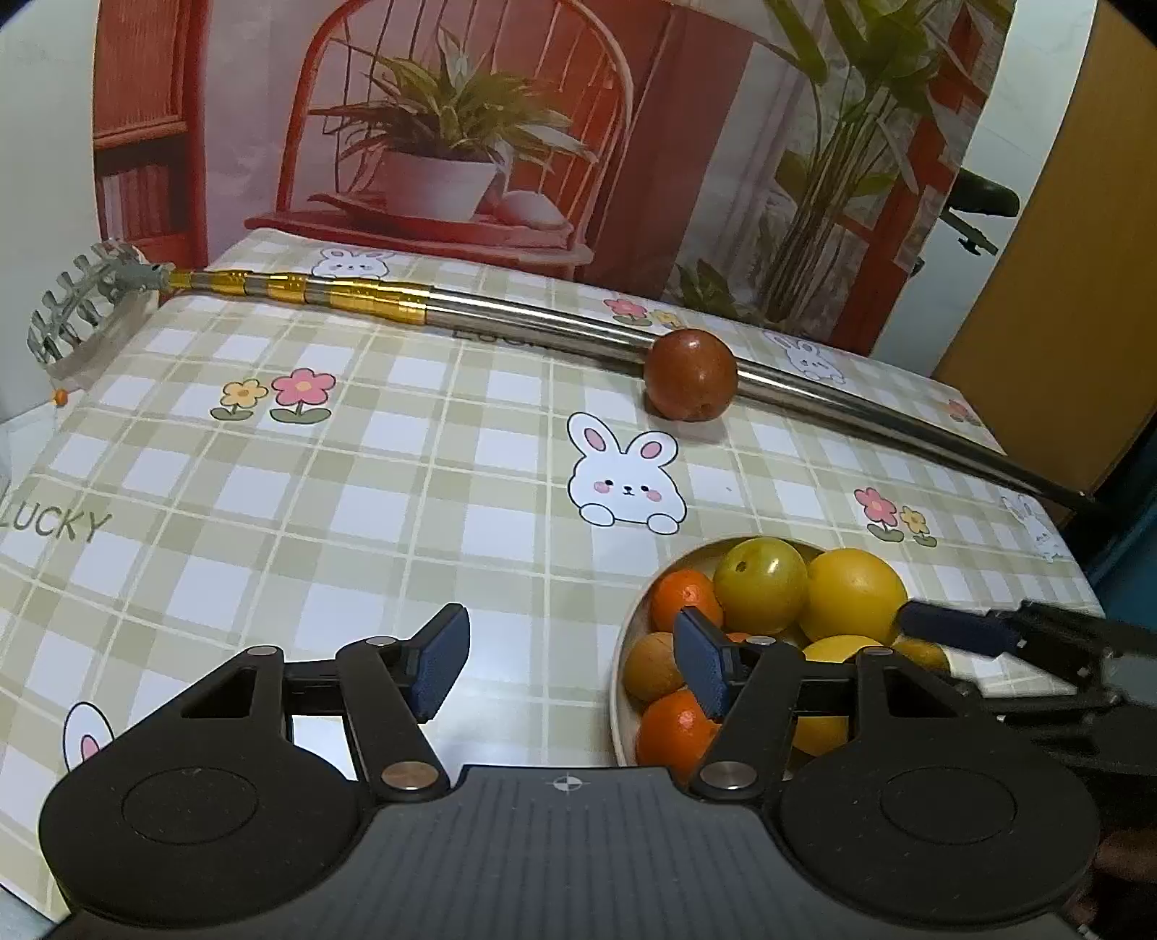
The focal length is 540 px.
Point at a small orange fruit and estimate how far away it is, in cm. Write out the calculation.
Pixel: (680, 588)
Endpoints: (650, 602), (715, 597)
Apparent size = √((715 - 650)² + (602 - 597)²) = 65 px
Actual size ≈ 2.6 cm
Distance from the camera = focal length × actual size / apparent size = 540 × 2.6 / 65 = 21.6 cm
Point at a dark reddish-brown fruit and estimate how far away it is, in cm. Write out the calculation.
Pixel: (688, 370)
Endpoints: (644, 375), (737, 375)
Apparent size = 737 - 644 = 93 px
Actual size ≈ 6.0 cm
Distance from the camera = focal length × actual size / apparent size = 540 × 6.0 / 93 = 34.8 cm
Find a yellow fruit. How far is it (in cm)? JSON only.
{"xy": [857, 595], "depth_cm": 21.3}
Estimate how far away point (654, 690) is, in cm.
18.4
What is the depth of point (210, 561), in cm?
20.0
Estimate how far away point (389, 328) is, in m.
0.353
